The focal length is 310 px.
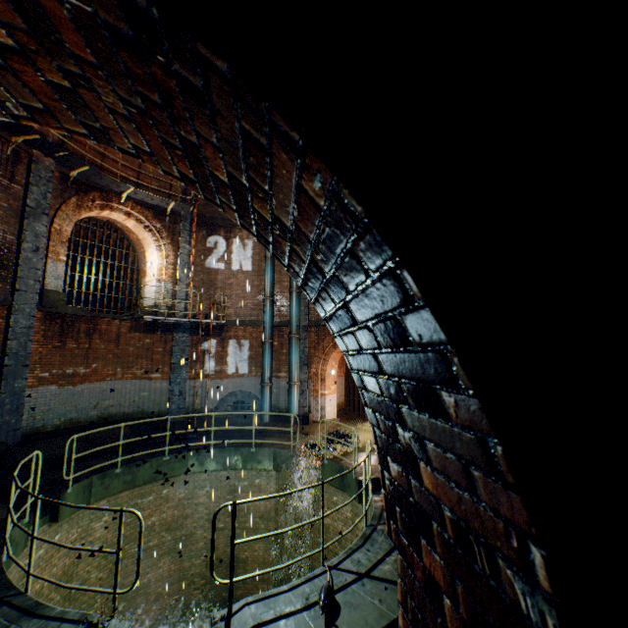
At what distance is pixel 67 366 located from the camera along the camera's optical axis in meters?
11.1

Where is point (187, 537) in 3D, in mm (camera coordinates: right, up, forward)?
(-4263, -7548, 10617)

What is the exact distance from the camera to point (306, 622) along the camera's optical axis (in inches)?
150

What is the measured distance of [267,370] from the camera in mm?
14430

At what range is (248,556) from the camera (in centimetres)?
1094

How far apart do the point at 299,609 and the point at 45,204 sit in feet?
43.3

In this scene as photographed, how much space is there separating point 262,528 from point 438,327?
516 inches

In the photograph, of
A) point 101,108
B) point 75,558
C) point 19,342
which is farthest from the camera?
point 19,342

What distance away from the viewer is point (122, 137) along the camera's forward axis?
3.45 feet

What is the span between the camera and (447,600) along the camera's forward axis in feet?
2.69

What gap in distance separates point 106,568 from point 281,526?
5157mm

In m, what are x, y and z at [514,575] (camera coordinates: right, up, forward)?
(0.35, -0.46, 0.55)

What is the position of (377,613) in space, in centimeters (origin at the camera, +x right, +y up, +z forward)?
(79, -376, 394)

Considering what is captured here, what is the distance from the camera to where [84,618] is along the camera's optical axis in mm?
3840

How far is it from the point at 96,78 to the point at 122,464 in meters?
11.1

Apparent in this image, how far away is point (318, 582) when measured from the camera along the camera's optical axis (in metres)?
4.48

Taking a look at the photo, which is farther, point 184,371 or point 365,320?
point 184,371

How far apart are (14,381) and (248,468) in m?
7.81

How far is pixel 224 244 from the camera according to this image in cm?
1545

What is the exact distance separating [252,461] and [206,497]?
6.46 feet

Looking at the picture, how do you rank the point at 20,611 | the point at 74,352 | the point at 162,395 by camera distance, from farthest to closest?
the point at 162,395, the point at 74,352, the point at 20,611

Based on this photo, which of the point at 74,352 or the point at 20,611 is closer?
the point at 20,611

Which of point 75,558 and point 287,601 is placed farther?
point 75,558
